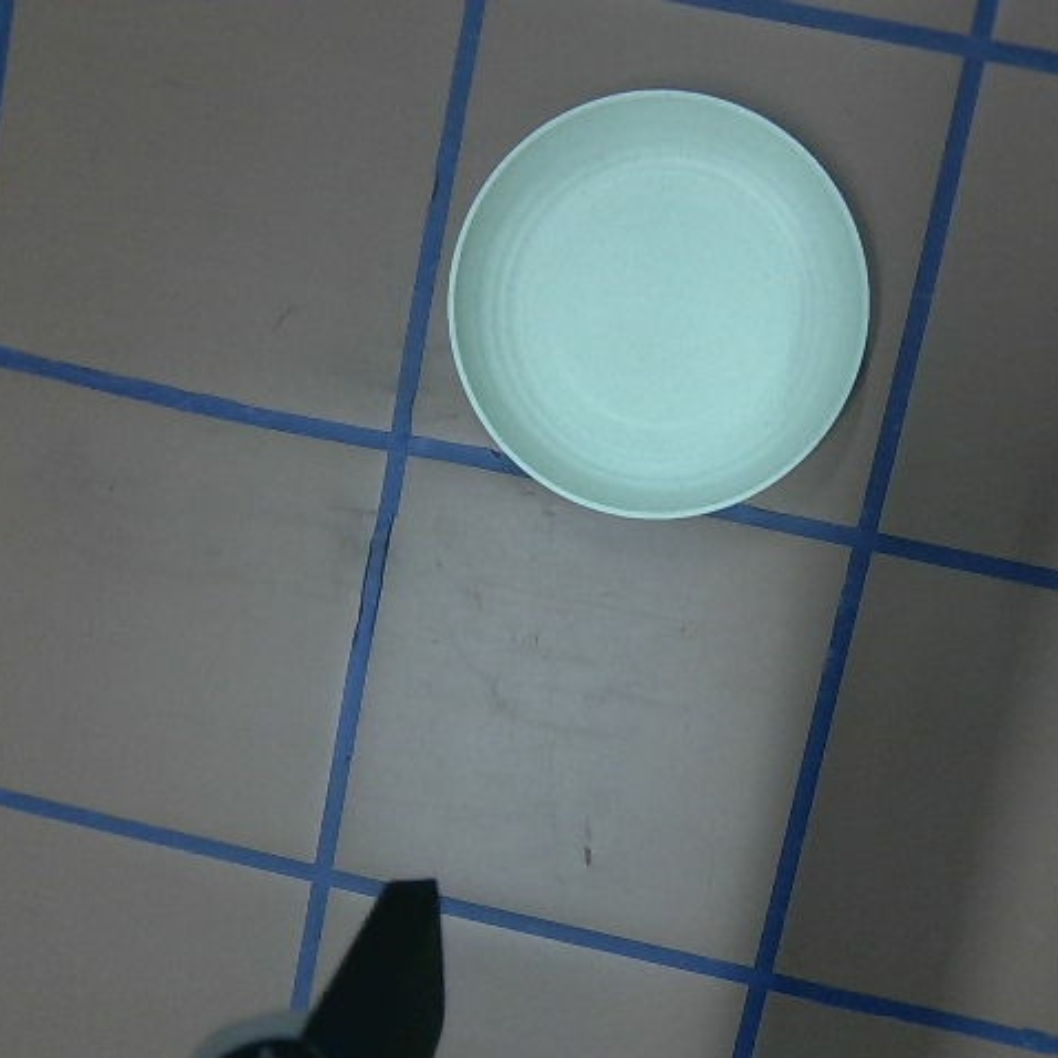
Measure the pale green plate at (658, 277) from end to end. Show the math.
Real size ≈ 19.8 cm
Edges: (659, 91), (659, 516)
Size in pixels = 516 - 91 = 425 px
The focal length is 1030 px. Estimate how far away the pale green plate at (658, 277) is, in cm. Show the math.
Depth = focal length × real size / size in pixels = 1030 × 19.8 / 425 = 48.0 cm
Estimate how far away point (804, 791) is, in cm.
53.0
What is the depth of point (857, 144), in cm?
49.4
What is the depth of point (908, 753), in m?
0.524
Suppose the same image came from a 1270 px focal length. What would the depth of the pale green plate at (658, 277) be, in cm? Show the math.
Depth = focal length × real size / size in pixels = 1270 × 19.8 / 425 = 59.2 cm
